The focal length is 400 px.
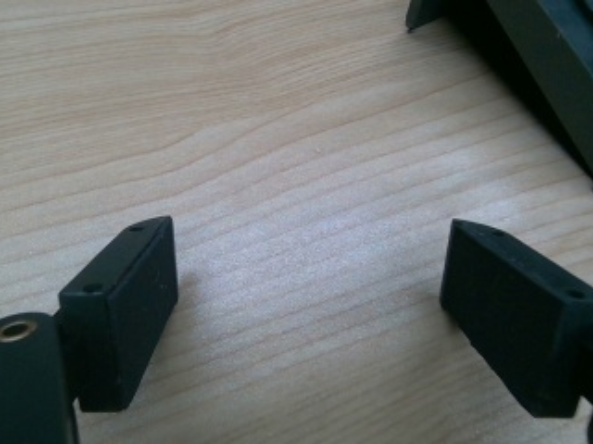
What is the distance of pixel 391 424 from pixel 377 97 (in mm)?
105

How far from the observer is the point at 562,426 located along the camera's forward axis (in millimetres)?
91

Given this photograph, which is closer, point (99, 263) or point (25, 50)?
point (99, 263)

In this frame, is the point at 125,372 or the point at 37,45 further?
the point at 37,45

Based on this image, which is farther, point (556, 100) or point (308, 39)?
point (308, 39)

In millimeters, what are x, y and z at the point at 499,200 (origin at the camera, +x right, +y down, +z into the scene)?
(61, -6, 126)

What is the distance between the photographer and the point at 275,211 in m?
0.119

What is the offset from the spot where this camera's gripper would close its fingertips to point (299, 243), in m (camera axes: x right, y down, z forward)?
(-0.002, -0.002, 0.001)

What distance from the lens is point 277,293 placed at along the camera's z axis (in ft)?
0.352

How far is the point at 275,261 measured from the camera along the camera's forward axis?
0.367 ft

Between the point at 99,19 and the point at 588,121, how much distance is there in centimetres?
17.7

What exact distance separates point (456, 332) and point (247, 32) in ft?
0.429

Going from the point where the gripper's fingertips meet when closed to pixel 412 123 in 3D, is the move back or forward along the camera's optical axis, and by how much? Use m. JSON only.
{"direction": "forward", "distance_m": 0.026}

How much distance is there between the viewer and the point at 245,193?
0.399ft

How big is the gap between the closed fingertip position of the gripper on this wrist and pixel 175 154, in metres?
0.052

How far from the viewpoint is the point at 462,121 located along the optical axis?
0.141 m

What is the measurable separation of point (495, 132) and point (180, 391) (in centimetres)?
12.7

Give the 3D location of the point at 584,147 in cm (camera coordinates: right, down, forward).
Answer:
(8.8, -2.3, 12.8)

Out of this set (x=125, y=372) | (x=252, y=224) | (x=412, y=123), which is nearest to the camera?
(x=125, y=372)

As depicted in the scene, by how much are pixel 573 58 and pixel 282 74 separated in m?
0.089

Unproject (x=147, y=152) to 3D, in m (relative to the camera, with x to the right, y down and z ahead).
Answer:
(-0.048, -0.022, 0.127)

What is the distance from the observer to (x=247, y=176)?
0.125 metres

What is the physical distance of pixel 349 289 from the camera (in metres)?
0.109

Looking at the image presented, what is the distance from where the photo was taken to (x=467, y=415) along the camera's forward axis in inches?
3.78

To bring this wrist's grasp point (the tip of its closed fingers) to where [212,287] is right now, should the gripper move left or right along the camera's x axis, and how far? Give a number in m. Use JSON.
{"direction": "left", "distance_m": 0.025}

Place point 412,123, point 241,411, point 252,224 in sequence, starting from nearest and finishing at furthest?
point 241,411 < point 252,224 < point 412,123

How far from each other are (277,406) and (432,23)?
6.12 inches
